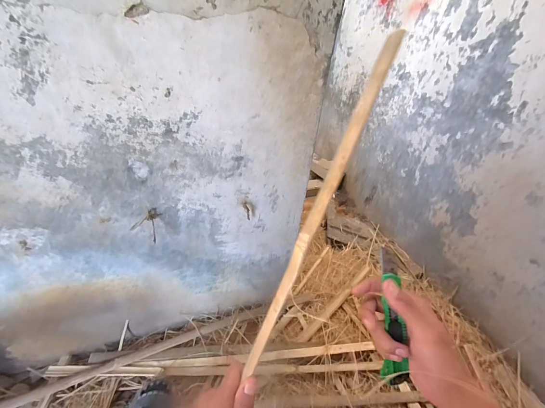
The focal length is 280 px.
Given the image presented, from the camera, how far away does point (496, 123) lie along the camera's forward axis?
0.93 m

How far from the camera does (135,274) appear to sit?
0.81 m

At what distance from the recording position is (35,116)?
500 mm

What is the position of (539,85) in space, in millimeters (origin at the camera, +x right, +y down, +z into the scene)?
(786, -348, 815)

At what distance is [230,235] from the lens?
0.83 metres

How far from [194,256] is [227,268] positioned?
125 mm

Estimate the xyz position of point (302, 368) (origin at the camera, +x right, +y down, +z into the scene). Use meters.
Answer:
(0.096, 0.532, 0.896)

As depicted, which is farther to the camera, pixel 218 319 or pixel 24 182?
pixel 218 319

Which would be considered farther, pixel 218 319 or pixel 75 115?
pixel 218 319

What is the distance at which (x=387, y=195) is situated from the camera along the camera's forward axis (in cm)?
145.9

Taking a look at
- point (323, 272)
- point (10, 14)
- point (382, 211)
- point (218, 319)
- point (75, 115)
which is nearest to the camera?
point (10, 14)

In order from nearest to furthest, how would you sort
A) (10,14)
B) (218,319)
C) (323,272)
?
(10,14), (218,319), (323,272)

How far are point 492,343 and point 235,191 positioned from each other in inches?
43.73

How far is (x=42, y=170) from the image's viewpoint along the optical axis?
1.835 feet

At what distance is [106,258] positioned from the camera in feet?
2.43

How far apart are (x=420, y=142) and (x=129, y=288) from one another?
4.174ft

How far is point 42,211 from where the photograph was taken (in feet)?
2.01

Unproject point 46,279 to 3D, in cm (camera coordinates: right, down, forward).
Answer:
(-58.6, 19.5, 71.8)

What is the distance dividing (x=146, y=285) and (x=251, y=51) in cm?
72.3

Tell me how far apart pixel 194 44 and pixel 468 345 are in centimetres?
120.5

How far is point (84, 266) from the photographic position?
0.73 metres

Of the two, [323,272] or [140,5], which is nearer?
[140,5]

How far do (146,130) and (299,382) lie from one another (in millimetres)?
858
